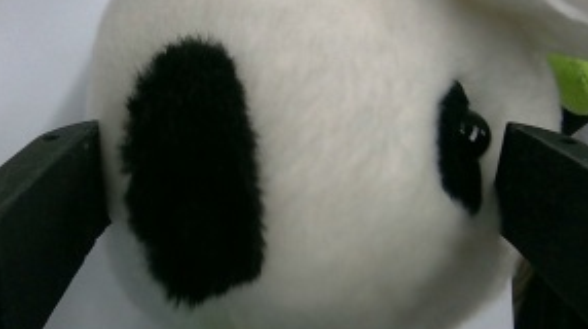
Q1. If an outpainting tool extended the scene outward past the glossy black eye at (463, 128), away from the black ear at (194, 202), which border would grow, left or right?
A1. Right

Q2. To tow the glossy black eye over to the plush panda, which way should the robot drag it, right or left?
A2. Left

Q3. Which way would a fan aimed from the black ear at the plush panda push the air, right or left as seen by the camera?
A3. Right

